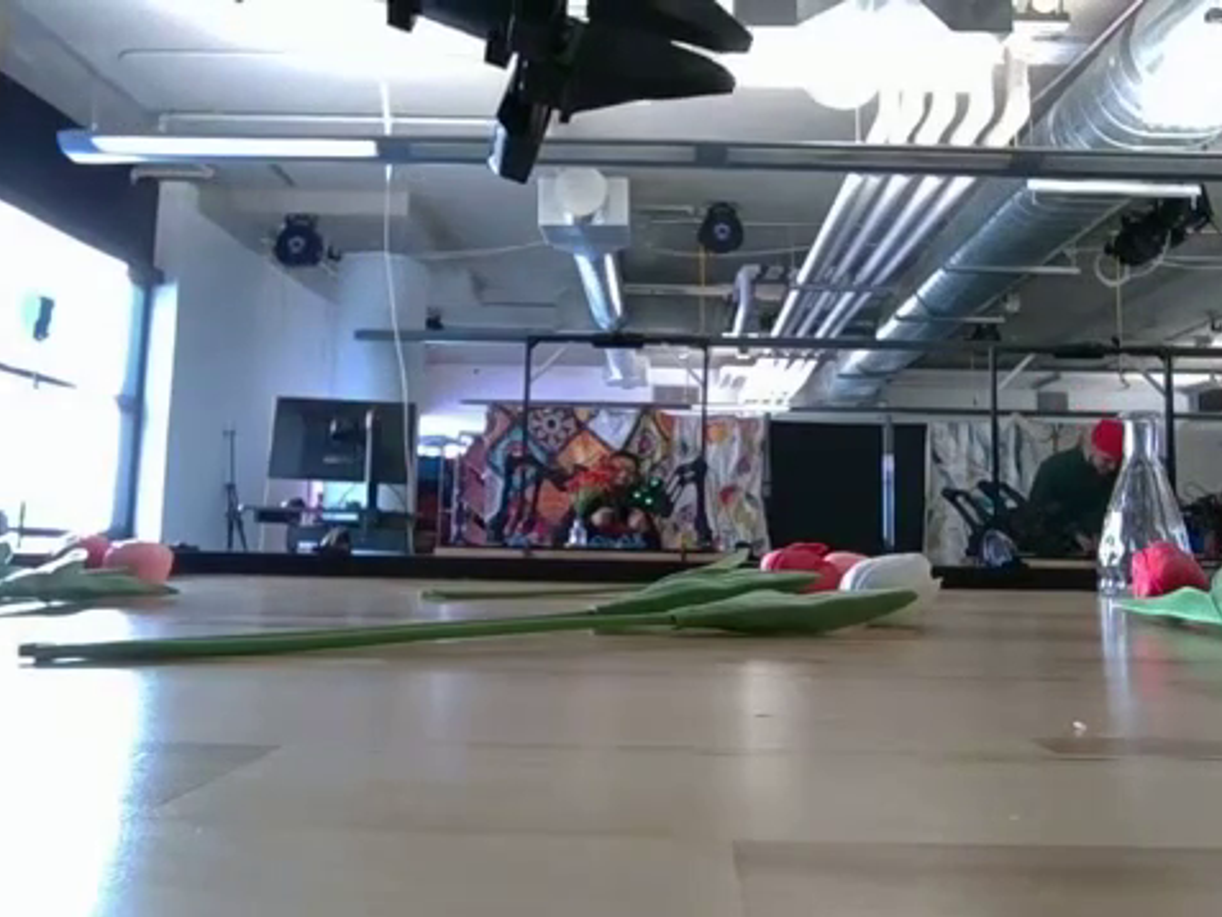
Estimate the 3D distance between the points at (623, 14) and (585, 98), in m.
0.044
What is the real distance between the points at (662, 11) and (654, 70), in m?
0.035
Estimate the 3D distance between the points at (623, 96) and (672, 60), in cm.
2.7
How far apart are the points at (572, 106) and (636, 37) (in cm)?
4.3
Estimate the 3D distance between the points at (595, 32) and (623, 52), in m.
0.017
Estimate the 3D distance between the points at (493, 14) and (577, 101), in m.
0.048
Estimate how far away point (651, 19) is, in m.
0.333
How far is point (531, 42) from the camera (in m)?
0.369
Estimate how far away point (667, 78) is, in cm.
36.4
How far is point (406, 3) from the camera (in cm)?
33.8
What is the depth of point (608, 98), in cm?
36.8
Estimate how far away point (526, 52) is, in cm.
37.4
